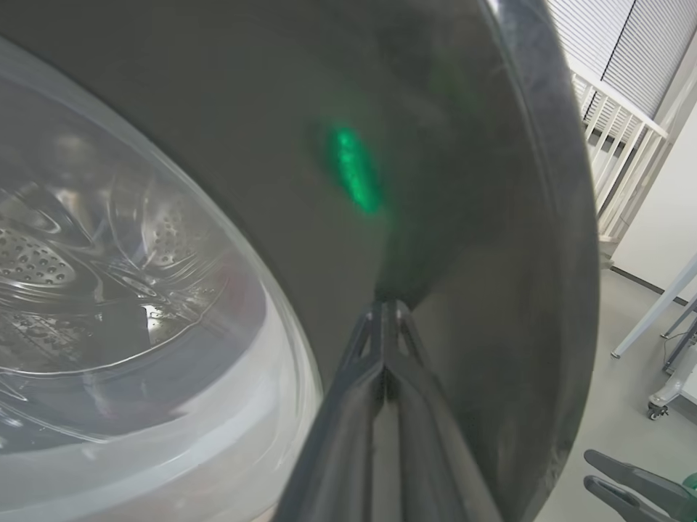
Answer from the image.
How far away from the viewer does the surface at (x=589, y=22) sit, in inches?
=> That's 62.9 in.
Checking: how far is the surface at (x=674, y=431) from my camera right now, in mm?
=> I'd say 1062 mm.
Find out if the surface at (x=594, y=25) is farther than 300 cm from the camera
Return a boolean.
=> false
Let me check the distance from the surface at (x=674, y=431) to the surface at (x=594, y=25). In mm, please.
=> 1872 mm
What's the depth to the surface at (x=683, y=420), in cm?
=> Maybe 112.0 cm.
